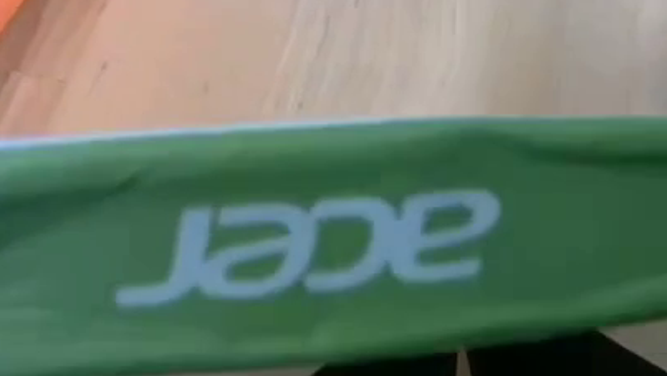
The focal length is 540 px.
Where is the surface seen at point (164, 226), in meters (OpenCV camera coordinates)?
(-0.020, 0.005, 0.068)

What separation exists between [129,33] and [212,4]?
0.068ft

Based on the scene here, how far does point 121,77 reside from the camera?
0.133m

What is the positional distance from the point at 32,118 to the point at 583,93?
0.130 m

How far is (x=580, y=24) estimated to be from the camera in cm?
13.4

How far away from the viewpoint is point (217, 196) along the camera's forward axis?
6.7 cm

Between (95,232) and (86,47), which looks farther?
(86,47)

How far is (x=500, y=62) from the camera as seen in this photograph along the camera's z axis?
13.1 cm

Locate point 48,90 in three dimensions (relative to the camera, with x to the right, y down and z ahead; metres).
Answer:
(-0.064, -0.022, 0.132)

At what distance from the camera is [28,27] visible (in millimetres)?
137

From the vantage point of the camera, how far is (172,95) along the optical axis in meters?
0.131

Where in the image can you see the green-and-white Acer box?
[373, 249]

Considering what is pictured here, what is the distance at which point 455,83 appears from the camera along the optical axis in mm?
130

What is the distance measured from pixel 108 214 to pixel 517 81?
0.327 feet

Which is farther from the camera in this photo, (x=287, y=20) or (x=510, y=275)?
(x=287, y=20)

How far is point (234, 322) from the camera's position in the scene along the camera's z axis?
6.6 centimetres
